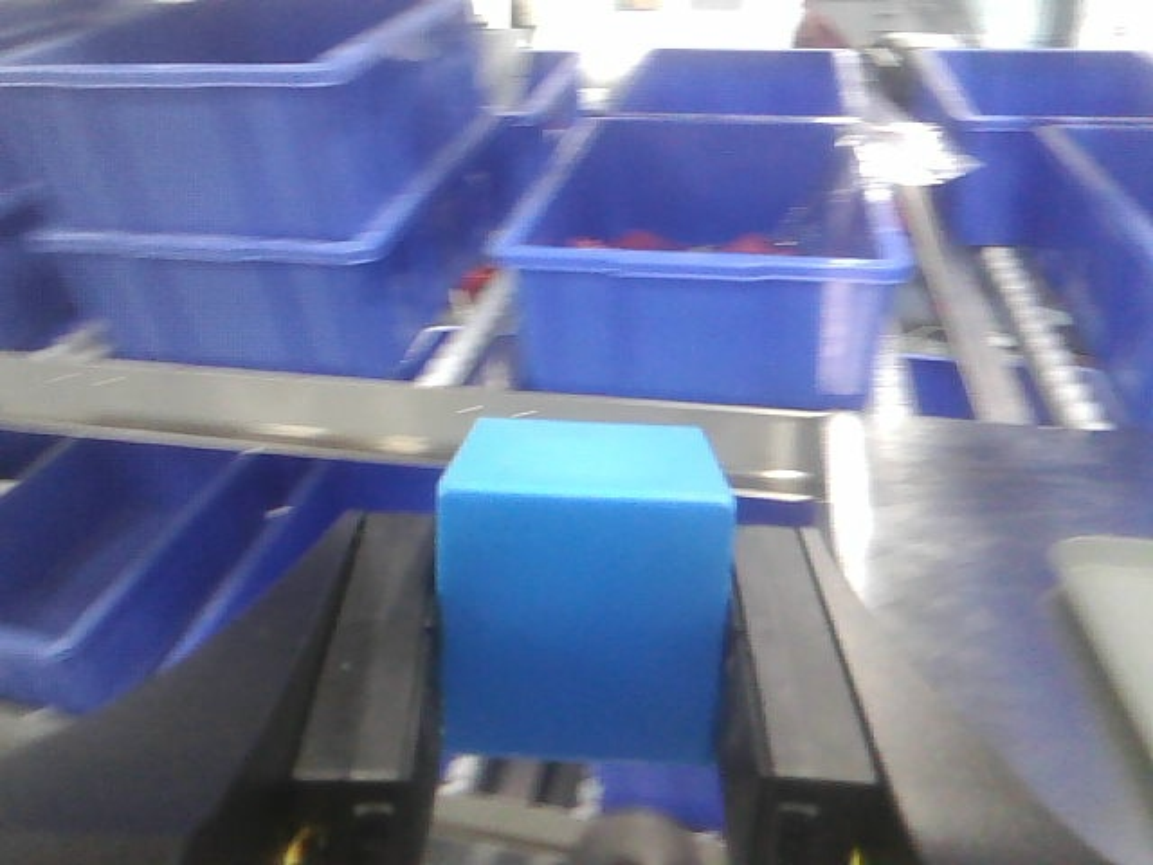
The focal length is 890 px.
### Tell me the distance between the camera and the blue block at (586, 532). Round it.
4in

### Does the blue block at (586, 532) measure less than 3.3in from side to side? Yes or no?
yes

